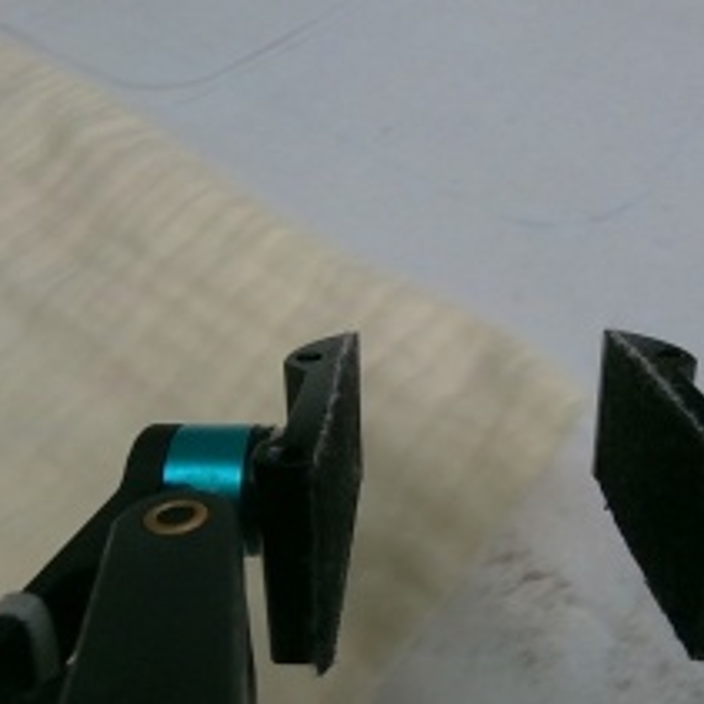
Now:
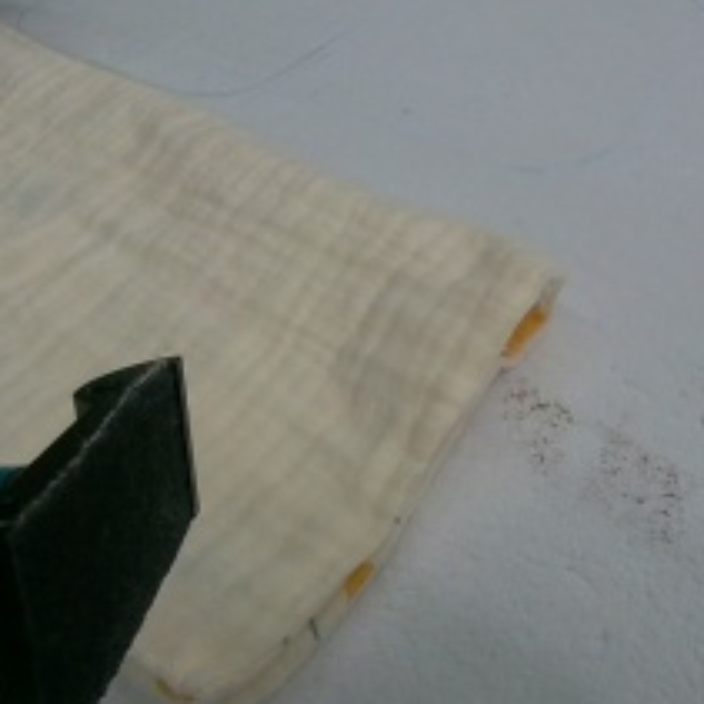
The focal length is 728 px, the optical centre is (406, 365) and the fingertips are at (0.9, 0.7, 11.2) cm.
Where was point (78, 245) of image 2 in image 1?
out of view
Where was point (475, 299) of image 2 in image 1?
[477, 434]
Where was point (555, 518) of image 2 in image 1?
out of view
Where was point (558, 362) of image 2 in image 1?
[560, 510]
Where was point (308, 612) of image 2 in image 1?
out of view
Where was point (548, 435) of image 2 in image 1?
[540, 623]
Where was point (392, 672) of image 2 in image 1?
out of view
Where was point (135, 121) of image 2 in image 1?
[47, 121]
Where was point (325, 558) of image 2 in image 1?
out of view
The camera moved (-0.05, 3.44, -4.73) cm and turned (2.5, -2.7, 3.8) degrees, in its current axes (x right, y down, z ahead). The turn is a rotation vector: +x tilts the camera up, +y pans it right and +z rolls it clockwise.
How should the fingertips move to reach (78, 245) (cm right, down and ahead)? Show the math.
In image 1: out of view, so can't triangulate
Depth: about 22.6 cm
Right of the camera = (x - centre x) * depth / focal length = (78 - 406) * 22.6 / 728 = -10.2 cm
Down from the camera = (y - centre y) * depth / focal length = (245 - 365) * 22.6 / 728 = -3.7 cm
Offset = (right, down, depth) - fingertips = (-10.2, -3.7, 22.6) - (0.9, 0.7, 11.2) = (-11.1, -4.4, 11.4) cm
Between the fingers? no
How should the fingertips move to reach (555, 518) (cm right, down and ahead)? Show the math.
In image 1: out of view, so can't triangulate
Depth: about 16.2 cm
Right of the camera = (x - centre x) * depth / focal length = (555 - 406) * 16.2 / 728 = 3.3 cm
Down from the camera = (y - centre y) * depth / focal length = (518 - 365) * 16.2 / 728 = 3.4 cm
Offset = (right, down, depth) - fingertips = (3.3, 3.4, 16.2) - (0.9, 0.7, 11.2) = (2.4, 2.7, 5.0) cm
Between the fingers? no
